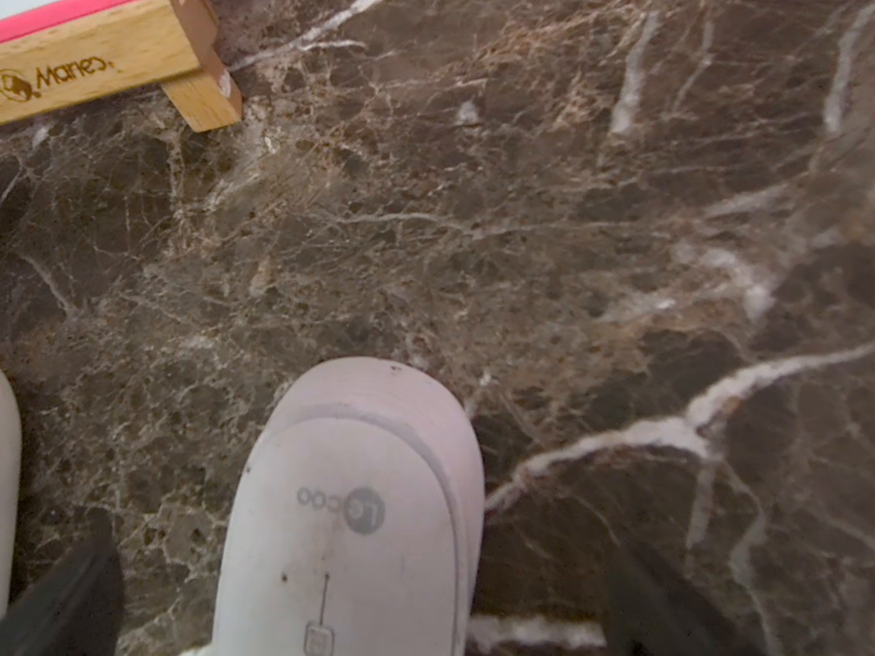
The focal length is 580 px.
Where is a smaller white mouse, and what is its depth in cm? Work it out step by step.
Pixel: (350, 556)
Endpoints: (224, 549), (473, 583)
Size in the image = √((473 − 224)² + (583 − 549)²) = 251 px
Real size ≈ 5.8 cm
Depth = focal length × real size / size in the image = 580 × 5.8 / 251 = 13.4 cm
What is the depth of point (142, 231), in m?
0.209
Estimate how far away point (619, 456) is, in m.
0.147
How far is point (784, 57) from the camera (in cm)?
16.9
